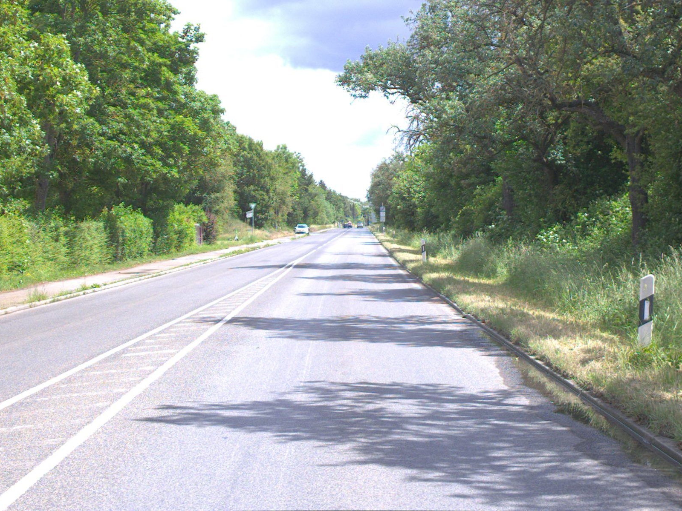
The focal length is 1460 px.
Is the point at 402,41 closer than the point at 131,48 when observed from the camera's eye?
No

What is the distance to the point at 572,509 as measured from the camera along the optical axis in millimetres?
8075

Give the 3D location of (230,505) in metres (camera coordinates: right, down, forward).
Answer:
(-0.61, 1.37, 8.04)

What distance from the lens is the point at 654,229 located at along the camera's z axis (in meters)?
31.9

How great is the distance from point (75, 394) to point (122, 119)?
40014mm

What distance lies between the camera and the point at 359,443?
10.5 m

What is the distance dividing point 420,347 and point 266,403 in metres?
6.26

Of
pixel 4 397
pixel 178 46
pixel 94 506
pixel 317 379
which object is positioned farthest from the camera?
pixel 178 46

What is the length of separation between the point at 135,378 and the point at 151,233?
55.3 meters

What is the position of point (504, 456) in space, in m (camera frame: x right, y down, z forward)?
(1.13, 1.37, 10.03)

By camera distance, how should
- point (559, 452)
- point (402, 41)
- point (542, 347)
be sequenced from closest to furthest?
point (559, 452), point (542, 347), point (402, 41)

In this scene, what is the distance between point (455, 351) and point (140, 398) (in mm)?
6302

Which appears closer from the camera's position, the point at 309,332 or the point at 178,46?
the point at 309,332

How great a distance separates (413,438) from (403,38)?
4767 centimetres

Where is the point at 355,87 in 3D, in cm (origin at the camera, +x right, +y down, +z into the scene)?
(55, -642, 5599)

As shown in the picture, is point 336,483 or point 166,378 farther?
point 166,378

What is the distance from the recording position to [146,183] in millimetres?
75664

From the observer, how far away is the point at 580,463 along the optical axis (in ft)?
31.8

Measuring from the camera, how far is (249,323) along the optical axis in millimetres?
22878

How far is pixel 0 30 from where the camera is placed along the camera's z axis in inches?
1243

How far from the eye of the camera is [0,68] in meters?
32.0

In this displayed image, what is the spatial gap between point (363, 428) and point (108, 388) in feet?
12.2

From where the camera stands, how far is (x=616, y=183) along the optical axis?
43760 mm
